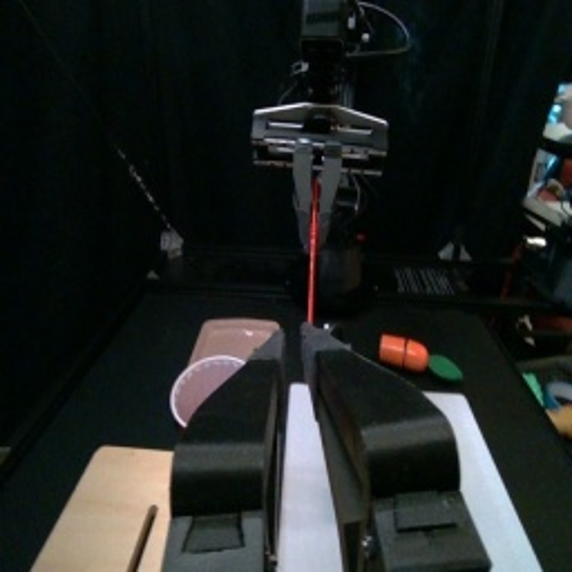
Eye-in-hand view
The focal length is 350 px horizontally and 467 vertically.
depth of point (x=327, y=287):
25 inches
depth of point (x=340, y=287):
25 inches
point (x=271, y=177) distance from lens:
33 inches
